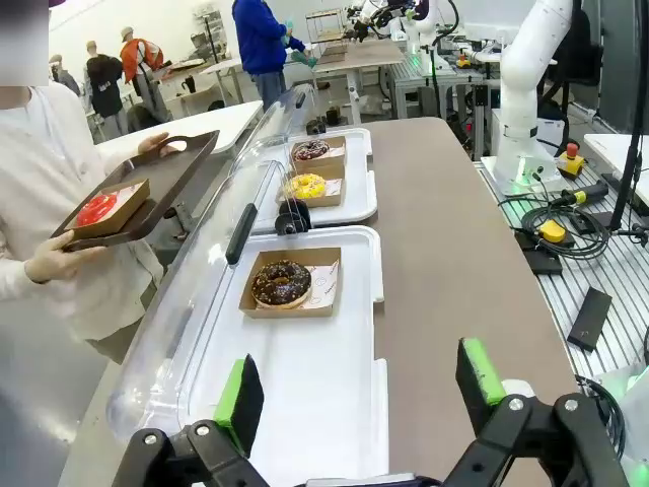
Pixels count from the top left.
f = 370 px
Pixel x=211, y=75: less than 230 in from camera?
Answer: yes
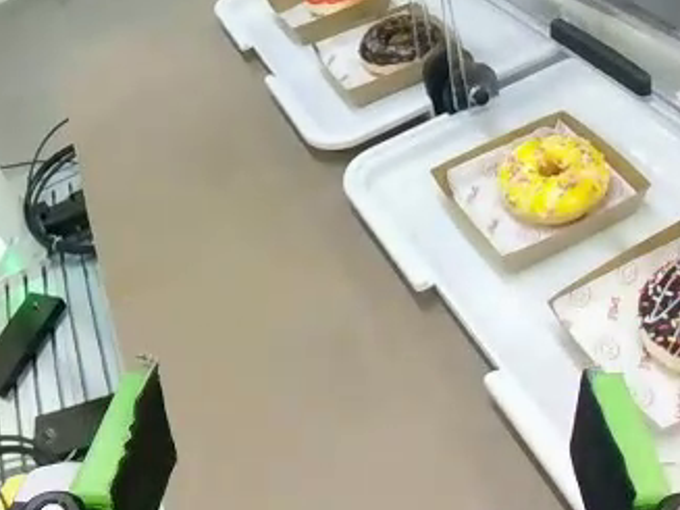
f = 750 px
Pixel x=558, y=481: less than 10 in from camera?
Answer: no
